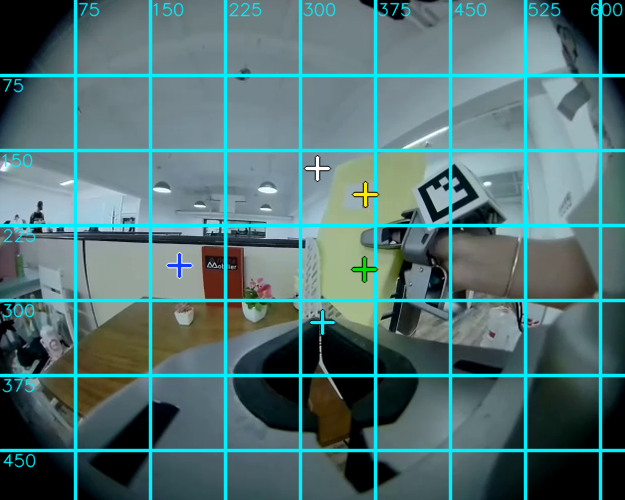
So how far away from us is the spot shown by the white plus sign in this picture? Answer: Relative to the camera, the spot shown by the white plus sign sits at a depth of 331.3 centimetres.
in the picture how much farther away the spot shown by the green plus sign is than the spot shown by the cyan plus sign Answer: Seen from the camera, the spot shown by the green plus sign lies further off than the spot shown by the cyan plus sign by about 14.2 centimetres.
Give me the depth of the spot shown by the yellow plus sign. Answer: Measured from the camera, the spot shown by the yellow plus sign is 27.3 centimetres away.
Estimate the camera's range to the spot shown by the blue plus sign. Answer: The estimated depth of the spot shown by the blue plus sign from the camera is 53.9 centimetres.
